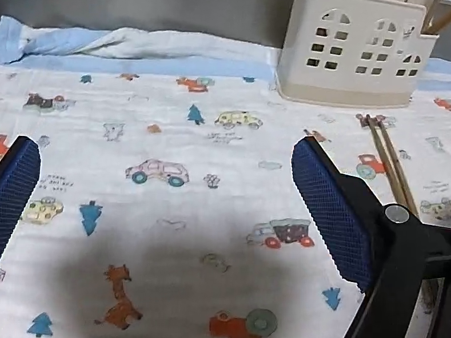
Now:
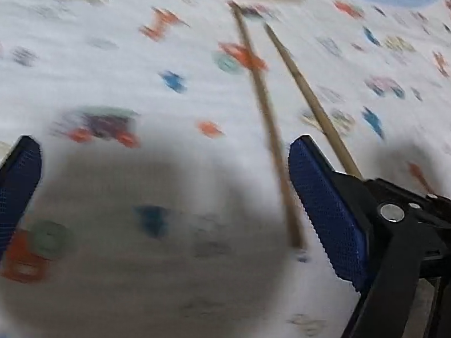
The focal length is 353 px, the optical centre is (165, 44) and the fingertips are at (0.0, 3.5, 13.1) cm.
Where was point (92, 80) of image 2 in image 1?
[270, 198]
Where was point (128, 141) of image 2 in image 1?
[308, 243]
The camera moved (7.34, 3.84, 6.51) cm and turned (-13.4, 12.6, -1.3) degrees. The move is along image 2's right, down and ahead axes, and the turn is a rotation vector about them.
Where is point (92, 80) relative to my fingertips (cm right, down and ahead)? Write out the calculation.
In image 1: (270, 198)
Lens distortion: too large to triangulate
Depth by eye ≈ 23.7 cm
Right of the camera = (x − centre x) × depth ÷ focal length = (92 − 165) × 23.7 ÷ 353 = -4.9 cm
Down from the camera = (y − centre y) × depth ÷ focal length = (80 − 44) × 23.7 ÷ 353 = 2.4 cm
Offset = (right, down, depth) − fingertips = (-4.9, 2.4, 23.7) − (0.0, 3.5, 13.1) = (-4.9, -1.1, 10.6) cm
Between the fingers? no
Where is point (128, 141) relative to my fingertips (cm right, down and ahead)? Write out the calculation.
In image 1: (308, 243)
Lens distortion: too large to triangulate
Depth by eye ≈ 20.7 cm
Right of the camera ≈ -2.2 cm
Down from the camera ≈ 5.9 cm
Offset = (right, down, depth) − fingertips = (-2.2, 5.9, 20.7) − (0.0, 3.5, 13.1) = (-2.2, 2.4, 7.6) cm
Between the fingers? no
